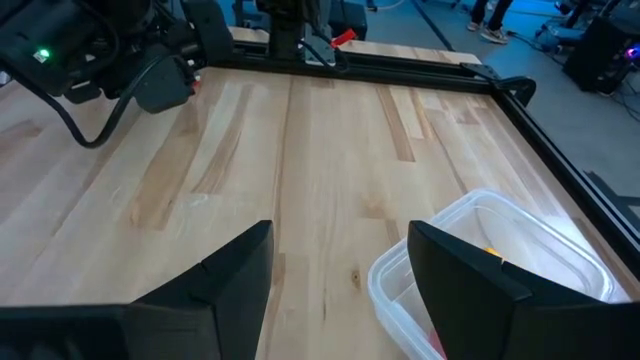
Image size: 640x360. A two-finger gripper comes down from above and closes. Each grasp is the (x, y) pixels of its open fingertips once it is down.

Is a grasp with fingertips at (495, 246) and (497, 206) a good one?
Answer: Yes

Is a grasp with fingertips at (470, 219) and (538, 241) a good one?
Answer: No

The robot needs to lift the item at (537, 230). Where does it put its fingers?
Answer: [[424, 206], [486, 239]]

